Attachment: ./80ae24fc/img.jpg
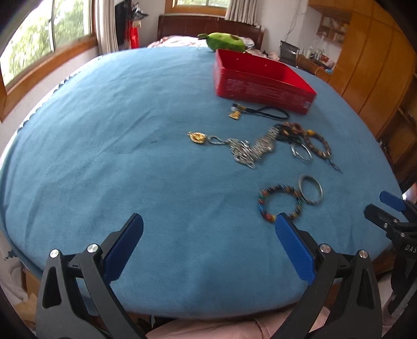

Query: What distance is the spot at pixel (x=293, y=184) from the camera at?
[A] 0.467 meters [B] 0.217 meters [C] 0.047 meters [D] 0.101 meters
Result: B
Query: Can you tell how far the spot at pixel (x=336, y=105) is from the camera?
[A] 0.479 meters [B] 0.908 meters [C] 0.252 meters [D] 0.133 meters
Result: A
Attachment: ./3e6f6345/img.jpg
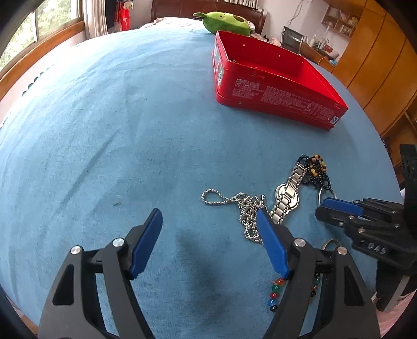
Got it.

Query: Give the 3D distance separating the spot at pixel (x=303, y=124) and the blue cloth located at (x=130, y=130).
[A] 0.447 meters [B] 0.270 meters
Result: B
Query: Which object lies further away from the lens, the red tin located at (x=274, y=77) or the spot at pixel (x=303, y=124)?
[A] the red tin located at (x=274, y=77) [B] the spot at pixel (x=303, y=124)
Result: B
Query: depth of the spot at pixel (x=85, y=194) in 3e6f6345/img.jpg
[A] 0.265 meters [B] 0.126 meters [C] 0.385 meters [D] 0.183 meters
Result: B
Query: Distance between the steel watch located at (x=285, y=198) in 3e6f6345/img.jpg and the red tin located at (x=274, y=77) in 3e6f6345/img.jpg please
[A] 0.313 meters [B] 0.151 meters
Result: B
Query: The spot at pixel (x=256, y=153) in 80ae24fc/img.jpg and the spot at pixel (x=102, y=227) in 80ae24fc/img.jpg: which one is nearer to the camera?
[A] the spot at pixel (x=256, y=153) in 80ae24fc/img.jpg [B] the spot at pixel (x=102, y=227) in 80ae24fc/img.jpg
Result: B
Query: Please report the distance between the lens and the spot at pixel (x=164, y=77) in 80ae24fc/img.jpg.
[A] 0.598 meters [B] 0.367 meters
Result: B
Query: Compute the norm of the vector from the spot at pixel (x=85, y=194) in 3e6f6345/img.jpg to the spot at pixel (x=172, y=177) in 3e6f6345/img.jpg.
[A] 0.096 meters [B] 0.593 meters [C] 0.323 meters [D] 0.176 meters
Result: A
